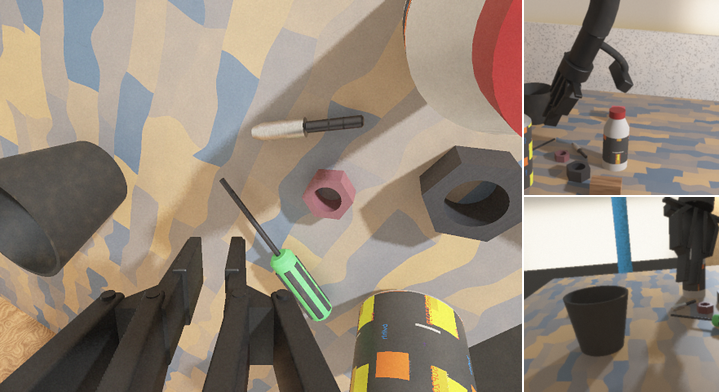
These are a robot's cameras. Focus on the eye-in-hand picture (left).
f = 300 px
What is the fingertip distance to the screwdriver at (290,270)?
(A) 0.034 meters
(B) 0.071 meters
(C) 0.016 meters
(B)

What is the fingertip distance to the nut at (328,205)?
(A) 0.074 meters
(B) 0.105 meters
(A)

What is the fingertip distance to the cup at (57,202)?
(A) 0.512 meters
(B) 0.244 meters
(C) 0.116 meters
(C)

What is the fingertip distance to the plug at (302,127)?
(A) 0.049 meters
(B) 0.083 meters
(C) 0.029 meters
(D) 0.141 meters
(B)

